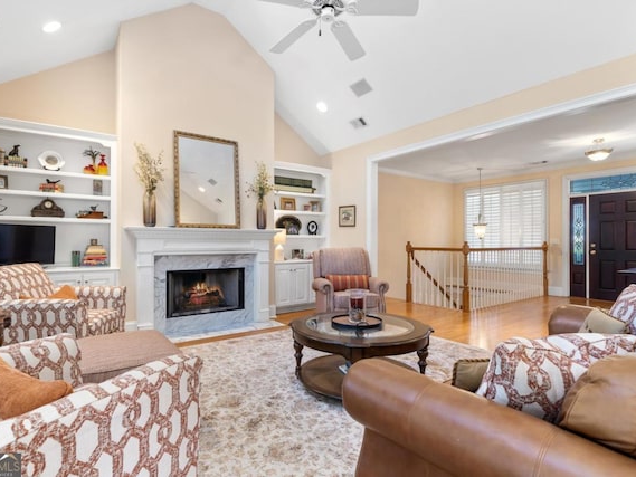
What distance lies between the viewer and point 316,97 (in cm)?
531

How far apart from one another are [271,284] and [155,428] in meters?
4.00

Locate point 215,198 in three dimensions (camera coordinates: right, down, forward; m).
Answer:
(-1.36, -0.53, 4.65)

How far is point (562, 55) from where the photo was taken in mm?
3393

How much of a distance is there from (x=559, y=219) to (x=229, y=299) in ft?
21.5

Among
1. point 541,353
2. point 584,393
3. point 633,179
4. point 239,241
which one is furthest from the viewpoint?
point 633,179

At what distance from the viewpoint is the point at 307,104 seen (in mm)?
5533

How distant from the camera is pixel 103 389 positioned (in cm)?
108

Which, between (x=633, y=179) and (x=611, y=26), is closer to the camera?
(x=611, y=26)

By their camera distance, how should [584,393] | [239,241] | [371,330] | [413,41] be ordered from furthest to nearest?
1. [239,241]
2. [413,41]
3. [371,330]
4. [584,393]

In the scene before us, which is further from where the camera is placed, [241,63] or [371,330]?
[241,63]

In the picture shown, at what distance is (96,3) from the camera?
345 centimetres

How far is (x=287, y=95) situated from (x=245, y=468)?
5.12 metres

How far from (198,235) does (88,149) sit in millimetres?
1695

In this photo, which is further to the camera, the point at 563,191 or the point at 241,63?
the point at 563,191

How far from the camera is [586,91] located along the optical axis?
3412 mm

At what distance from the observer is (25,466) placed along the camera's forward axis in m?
0.83

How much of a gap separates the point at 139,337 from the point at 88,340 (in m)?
0.32

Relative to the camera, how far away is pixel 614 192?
6.62m

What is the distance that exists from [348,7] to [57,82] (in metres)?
3.54

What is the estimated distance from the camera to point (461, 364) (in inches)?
53.5

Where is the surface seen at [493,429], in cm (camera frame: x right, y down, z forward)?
(45, 49, 93)

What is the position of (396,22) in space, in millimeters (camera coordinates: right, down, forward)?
(828, -2295, 3805)
